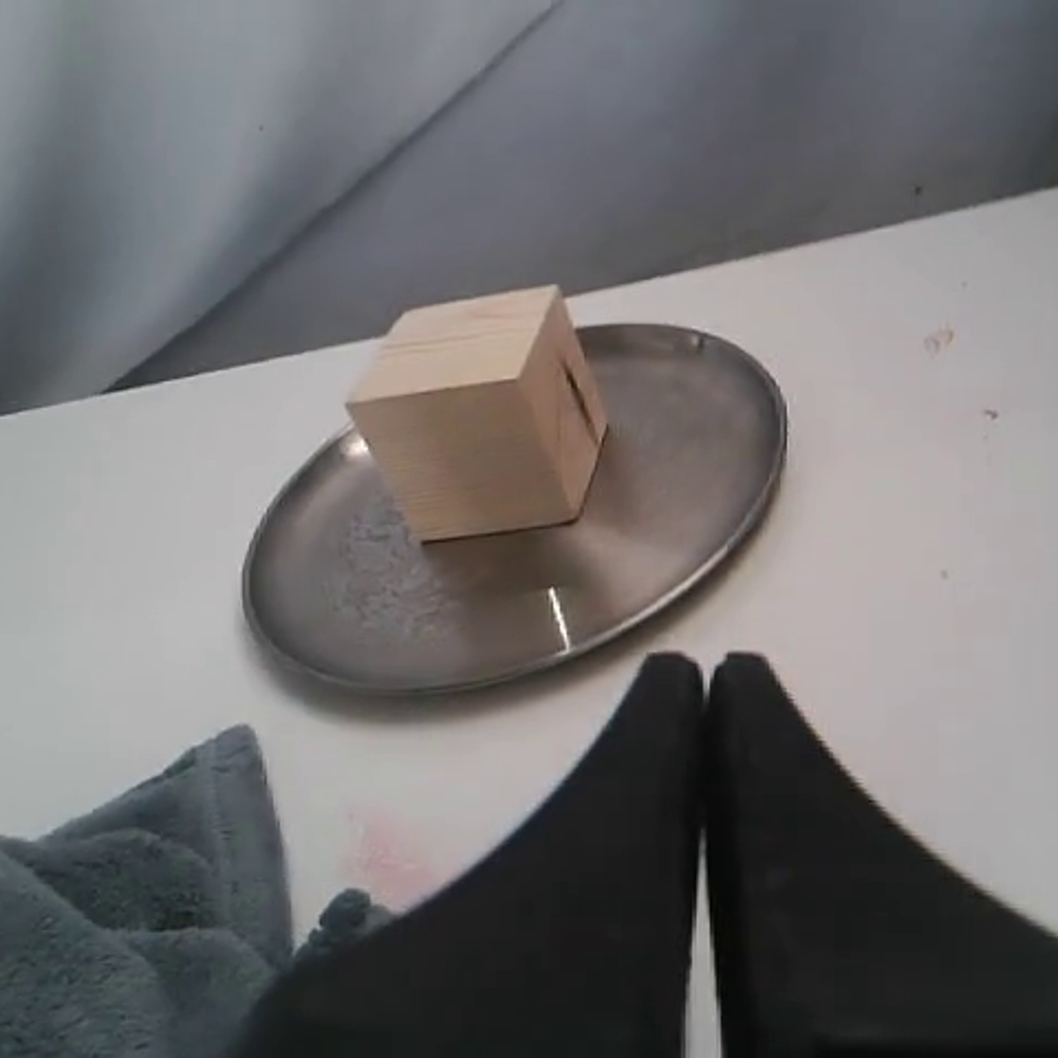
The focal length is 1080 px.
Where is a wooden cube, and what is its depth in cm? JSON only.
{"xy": [477, 411], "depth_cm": 45.2}
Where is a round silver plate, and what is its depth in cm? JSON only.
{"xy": [673, 441], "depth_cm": 51.7}
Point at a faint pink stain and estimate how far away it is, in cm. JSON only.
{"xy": [389, 847], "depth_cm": 37.5}
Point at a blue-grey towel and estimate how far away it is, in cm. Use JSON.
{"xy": [120, 913], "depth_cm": 31.3}
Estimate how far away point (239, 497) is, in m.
0.58
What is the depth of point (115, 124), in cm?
85.8
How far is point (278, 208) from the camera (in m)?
0.91
